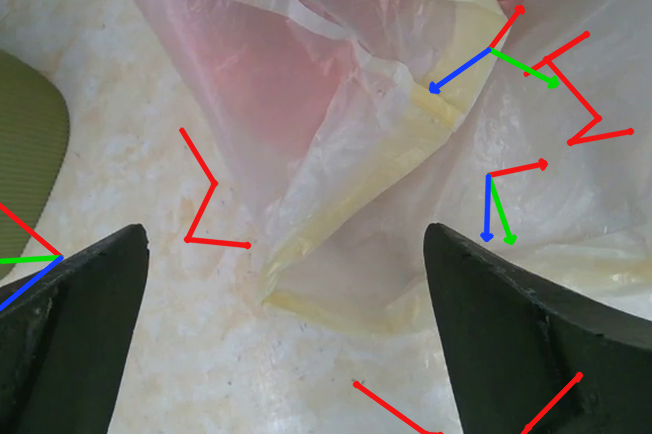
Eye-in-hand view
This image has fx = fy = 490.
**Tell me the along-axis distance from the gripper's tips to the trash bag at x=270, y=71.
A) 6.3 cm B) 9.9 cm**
B) 9.9 cm

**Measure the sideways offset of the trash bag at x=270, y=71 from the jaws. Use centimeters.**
Left 0.8 cm

